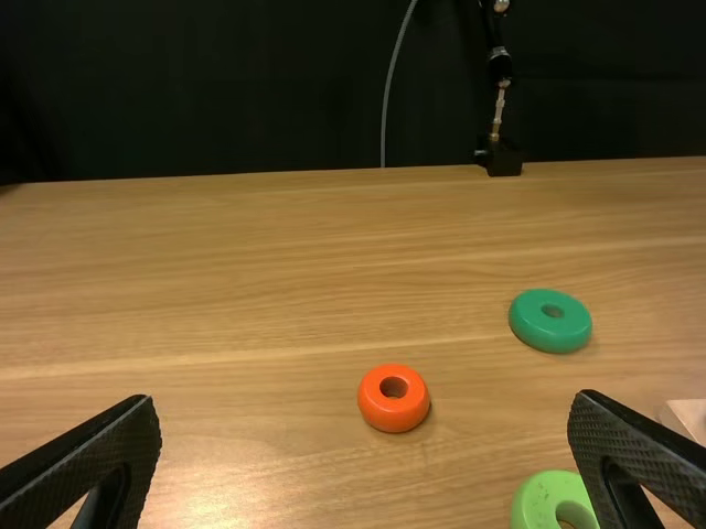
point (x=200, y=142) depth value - 66 centimeters
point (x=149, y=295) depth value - 36 centimeters
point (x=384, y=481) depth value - 23 centimeters
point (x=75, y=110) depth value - 62 centimeters
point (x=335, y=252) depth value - 42 centimeters
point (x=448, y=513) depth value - 22 centimeters
